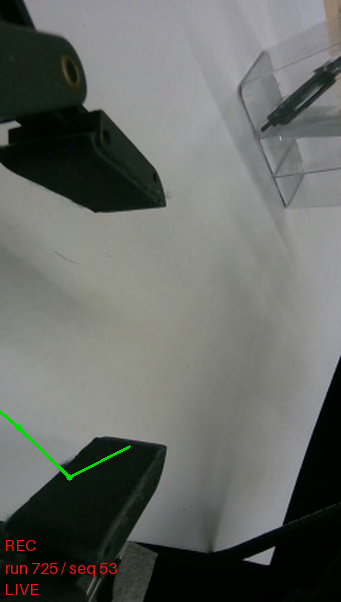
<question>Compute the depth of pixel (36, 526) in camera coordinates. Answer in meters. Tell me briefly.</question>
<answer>I'd say 0.07 m.</answer>
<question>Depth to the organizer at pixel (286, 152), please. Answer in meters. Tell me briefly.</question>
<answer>Its depth is about 0.26 m.</answer>
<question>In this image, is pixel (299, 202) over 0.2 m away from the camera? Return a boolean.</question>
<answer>true</answer>
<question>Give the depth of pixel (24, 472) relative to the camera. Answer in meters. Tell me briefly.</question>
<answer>Roughly 0.16 m.</answer>
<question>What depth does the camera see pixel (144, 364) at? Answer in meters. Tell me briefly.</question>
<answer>0.21 m, roughly.</answer>
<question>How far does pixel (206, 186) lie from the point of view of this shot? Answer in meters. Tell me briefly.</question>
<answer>I'd say 0.23 m.</answer>
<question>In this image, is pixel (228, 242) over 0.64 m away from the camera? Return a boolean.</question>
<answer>false</answer>
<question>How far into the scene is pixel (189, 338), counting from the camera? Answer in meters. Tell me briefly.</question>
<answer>Looks like 0.24 m.</answer>
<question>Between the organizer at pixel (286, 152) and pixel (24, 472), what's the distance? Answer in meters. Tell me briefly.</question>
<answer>Best guess: 0.29 m.</answer>
